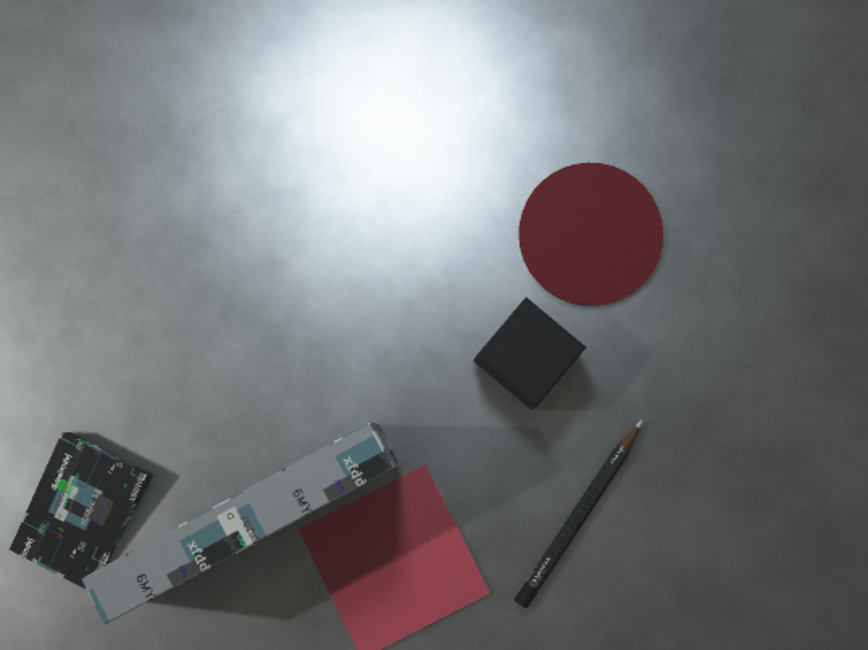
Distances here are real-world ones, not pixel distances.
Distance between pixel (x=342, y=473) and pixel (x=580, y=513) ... 6.9 inches
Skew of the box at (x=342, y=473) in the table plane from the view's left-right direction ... 28 degrees
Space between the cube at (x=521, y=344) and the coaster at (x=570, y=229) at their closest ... 0.7 inches
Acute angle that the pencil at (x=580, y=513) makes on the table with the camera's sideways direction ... 56 degrees
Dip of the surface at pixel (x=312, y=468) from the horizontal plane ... 0 degrees
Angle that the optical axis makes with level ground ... 85 degrees
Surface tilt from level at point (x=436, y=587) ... 0 degrees
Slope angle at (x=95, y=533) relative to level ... 14 degrees
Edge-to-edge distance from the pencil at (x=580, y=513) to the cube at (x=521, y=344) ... 2.2 inches
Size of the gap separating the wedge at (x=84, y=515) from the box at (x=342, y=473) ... 0.4 inches
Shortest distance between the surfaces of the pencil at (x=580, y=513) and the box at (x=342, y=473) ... 4.3 inches
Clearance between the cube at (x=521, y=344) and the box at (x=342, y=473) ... 2.9 inches
